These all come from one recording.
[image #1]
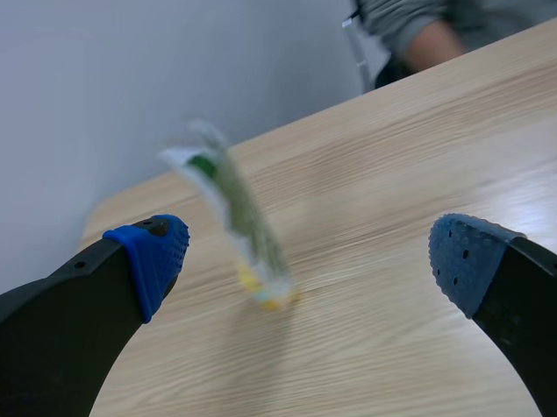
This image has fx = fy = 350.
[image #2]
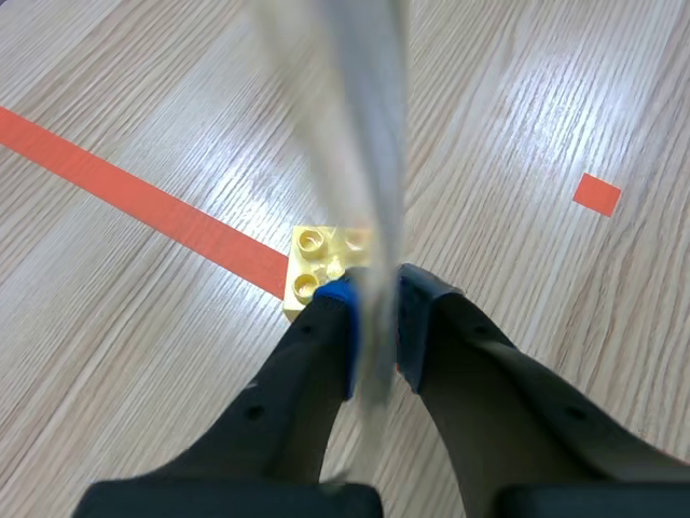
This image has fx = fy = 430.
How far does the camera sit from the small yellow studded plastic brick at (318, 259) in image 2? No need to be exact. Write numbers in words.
Seventeen centimetres
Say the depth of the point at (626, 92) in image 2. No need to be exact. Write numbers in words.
Twenty-four centimetres
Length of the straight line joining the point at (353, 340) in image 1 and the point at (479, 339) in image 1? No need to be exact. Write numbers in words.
Nine centimetres
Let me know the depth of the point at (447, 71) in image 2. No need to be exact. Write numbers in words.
Twenty-five centimetres
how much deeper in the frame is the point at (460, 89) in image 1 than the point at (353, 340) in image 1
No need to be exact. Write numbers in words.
Thirteen centimetres
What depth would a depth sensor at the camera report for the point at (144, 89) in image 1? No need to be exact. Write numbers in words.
Fifty-seven centimetres
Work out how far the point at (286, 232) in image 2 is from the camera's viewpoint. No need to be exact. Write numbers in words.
Twenty-two centimetres
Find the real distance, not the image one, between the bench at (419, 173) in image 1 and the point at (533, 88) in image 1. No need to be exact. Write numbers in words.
Sixteen centimetres
